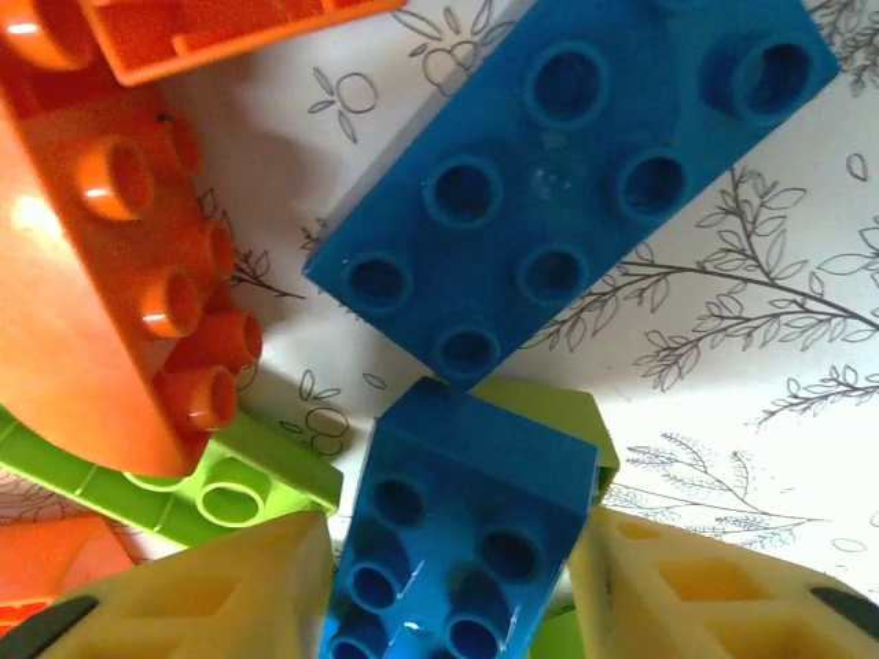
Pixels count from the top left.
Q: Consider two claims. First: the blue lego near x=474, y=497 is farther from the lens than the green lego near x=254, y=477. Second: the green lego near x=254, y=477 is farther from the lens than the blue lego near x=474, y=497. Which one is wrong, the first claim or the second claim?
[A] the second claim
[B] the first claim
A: [B]
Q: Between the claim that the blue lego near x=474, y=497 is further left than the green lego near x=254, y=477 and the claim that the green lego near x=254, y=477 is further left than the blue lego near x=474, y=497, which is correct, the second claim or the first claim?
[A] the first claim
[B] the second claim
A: [B]
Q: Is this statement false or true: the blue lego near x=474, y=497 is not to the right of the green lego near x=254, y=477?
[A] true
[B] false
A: [B]
